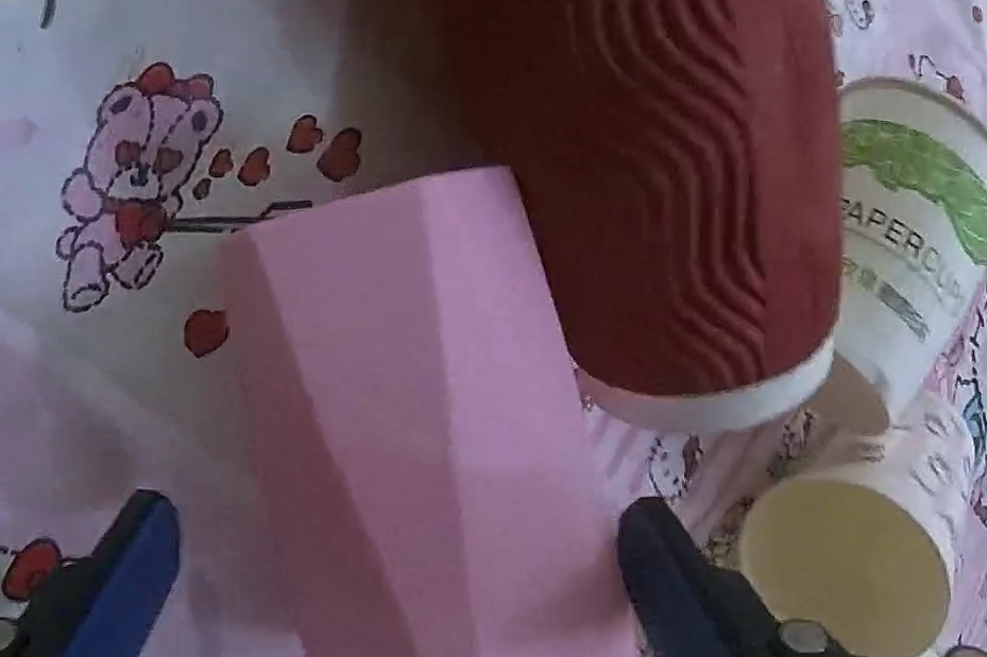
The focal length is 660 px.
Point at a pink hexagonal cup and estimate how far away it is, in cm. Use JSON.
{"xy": [424, 460], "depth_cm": 8.9}
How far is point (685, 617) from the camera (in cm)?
8.0
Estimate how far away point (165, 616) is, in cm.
13.2
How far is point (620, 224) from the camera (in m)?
0.098
